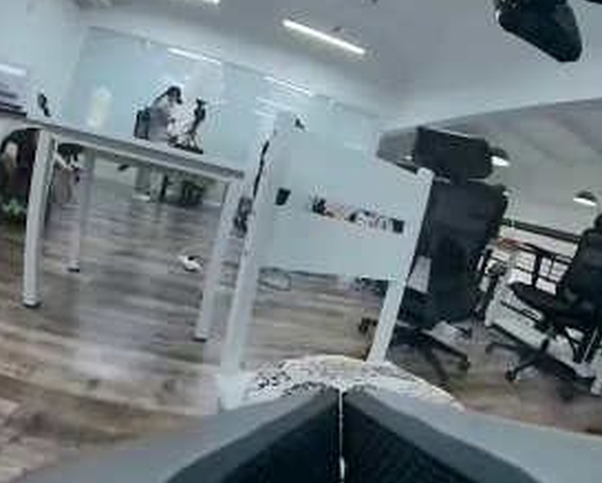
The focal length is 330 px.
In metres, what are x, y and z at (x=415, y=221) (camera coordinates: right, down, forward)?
(0.240, -0.042, 0.671)

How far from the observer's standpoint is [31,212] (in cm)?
116.2

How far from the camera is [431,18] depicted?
4.26m

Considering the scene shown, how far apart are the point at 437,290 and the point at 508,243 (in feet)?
5.37

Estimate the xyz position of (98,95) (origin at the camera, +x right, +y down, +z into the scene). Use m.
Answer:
(-0.984, -0.686, 1.416)

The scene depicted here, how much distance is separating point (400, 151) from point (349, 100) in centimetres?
138.1

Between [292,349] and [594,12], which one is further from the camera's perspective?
[594,12]

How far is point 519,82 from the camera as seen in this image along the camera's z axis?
2974mm

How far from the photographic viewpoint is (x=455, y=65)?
13.689ft

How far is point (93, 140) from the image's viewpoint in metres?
1.15

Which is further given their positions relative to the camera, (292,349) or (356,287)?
(356,287)

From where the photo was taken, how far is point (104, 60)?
4.66m

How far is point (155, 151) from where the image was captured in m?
1.21

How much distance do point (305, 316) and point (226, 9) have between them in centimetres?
542.0

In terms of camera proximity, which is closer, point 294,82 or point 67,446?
point 67,446

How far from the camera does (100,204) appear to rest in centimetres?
346.3

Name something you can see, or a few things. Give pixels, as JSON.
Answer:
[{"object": "cushion", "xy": [314, 382]}]

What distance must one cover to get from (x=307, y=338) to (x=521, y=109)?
3250 mm
